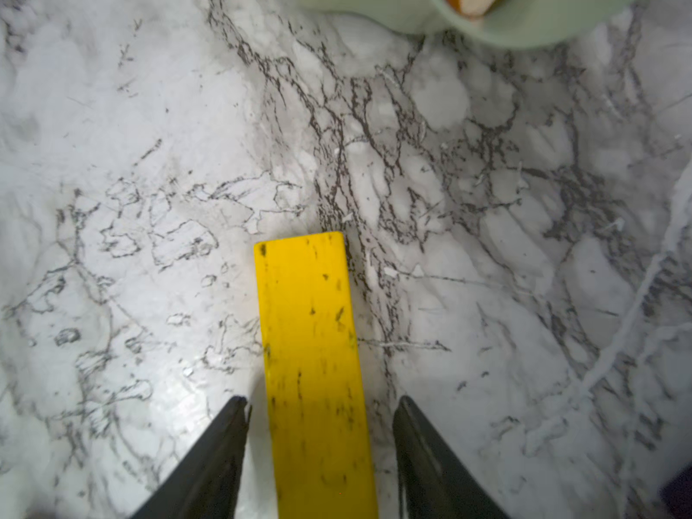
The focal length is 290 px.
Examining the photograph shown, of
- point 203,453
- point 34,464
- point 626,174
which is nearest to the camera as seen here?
point 203,453

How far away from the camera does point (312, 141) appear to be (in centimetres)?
11.1

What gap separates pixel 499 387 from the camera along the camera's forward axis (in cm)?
10.6

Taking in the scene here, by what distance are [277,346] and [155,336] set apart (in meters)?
0.05

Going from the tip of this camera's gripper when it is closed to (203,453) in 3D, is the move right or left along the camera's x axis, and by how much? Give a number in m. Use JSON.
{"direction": "left", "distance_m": 0.027}

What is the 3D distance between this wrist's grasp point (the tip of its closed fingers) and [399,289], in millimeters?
48

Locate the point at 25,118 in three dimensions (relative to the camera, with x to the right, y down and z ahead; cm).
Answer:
(-12.8, -5.2, 10.4)

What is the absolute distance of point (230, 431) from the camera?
0.08 metres

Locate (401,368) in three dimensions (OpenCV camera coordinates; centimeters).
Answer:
(1.9, 3.6, 10.5)

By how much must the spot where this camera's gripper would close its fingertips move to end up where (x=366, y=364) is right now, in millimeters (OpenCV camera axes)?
(14, -14, 8)

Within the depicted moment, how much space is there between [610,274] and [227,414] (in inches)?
5.43

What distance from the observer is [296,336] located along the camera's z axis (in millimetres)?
89

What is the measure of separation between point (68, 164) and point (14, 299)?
0.167ft

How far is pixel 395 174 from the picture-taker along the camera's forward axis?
0.11m

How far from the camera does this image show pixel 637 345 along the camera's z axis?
0.11m

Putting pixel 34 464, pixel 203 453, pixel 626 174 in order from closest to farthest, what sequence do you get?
pixel 203 453 < pixel 34 464 < pixel 626 174

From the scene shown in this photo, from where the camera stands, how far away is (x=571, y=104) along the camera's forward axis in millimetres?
120

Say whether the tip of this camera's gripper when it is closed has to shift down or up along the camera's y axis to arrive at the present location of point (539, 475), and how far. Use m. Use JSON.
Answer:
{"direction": "down", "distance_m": 0.019}

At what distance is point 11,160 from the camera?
102mm

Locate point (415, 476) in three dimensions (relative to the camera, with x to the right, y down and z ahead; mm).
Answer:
(19, 56, 83)

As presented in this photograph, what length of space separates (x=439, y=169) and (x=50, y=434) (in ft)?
0.54

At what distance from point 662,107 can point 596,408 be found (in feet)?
0.36

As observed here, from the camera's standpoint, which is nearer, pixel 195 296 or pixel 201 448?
pixel 201 448

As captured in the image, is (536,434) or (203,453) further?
(536,434)

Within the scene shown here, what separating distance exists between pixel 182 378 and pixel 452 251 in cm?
10.6

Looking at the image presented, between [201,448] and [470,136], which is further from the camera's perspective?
[470,136]

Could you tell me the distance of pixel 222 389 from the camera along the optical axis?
99 millimetres
